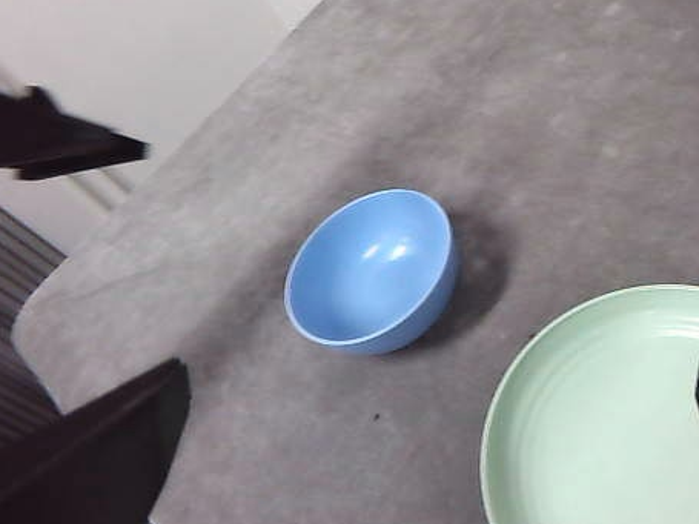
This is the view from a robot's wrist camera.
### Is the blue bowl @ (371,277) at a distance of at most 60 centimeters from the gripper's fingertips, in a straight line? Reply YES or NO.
YES.

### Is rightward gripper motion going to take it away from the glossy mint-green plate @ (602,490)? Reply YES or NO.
NO.

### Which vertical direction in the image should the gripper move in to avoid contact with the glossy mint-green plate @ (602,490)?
Up.

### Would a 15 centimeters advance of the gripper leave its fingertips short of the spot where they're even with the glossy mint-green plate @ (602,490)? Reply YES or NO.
YES.

